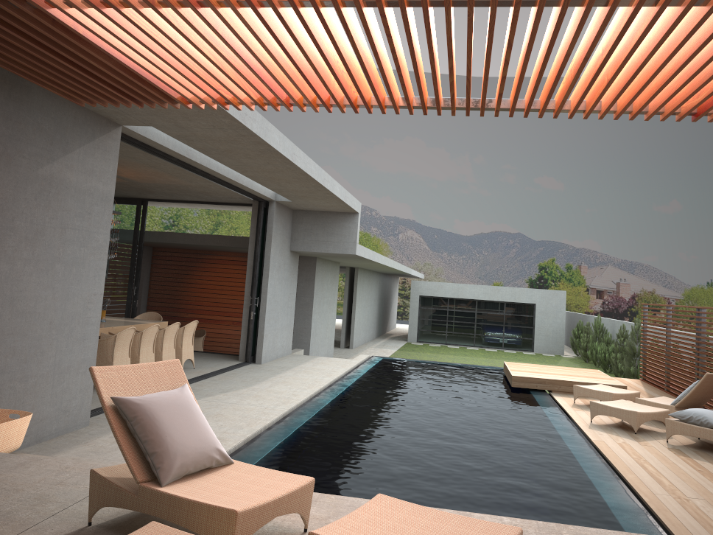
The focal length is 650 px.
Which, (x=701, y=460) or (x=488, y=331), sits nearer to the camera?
(x=701, y=460)

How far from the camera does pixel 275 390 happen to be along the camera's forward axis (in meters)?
10.1

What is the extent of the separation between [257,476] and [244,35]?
2.55m

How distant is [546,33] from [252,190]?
28.5 ft

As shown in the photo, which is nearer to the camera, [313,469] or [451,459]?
[313,469]

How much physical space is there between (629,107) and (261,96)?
2.78 metres

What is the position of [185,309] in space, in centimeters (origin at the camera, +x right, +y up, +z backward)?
(-473, -114, -1809)

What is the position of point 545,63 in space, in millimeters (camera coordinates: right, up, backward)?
(1126, 1216, -3799)

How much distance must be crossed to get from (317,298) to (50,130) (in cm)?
1205

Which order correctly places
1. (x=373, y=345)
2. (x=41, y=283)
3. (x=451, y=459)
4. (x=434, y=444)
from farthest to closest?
1. (x=373, y=345)
2. (x=434, y=444)
3. (x=451, y=459)
4. (x=41, y=283)

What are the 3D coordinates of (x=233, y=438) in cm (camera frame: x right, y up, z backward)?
(-128, -178, -697)

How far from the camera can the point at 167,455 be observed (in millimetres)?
3546

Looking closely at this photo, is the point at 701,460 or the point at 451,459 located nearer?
the point at 451,459

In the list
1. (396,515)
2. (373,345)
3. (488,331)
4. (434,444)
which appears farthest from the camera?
(488,331)

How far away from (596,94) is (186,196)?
34.2 ft

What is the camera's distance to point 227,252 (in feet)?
58.9

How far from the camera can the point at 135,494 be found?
347 cm

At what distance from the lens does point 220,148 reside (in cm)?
809

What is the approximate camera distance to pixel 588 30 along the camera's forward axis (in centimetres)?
359

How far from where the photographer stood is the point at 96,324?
7.03 meters

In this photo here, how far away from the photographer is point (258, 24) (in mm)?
3669

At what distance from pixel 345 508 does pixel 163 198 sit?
11226 millimetres

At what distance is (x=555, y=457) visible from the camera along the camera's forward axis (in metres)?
7.22
